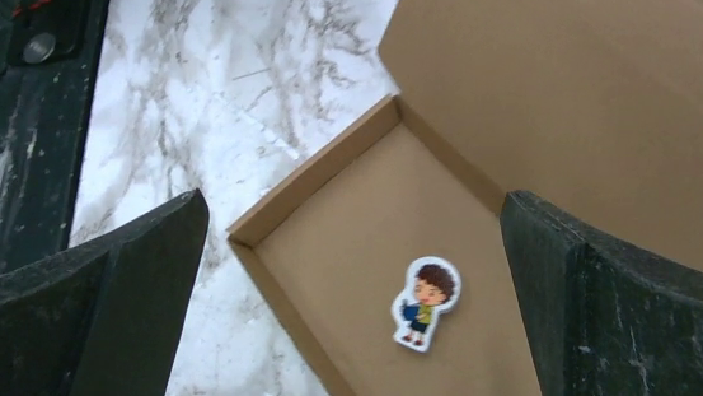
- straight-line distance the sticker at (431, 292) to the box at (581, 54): 15 centimeters
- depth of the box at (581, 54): 22 centimeters
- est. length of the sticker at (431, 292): 5 centimeters
